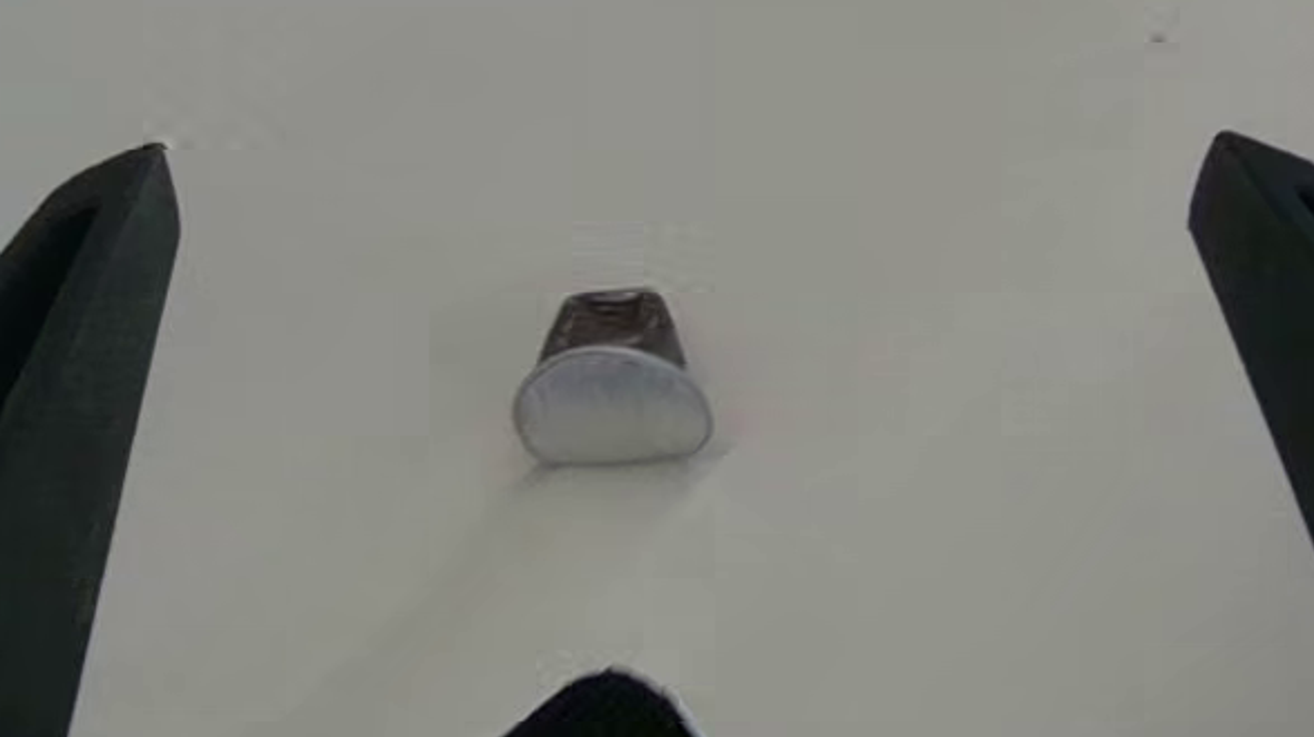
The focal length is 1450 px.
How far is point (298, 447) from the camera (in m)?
0.291
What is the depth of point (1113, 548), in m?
0.254
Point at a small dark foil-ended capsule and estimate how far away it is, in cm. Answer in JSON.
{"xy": [606, 403], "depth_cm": 26.3}
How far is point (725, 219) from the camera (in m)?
0.301
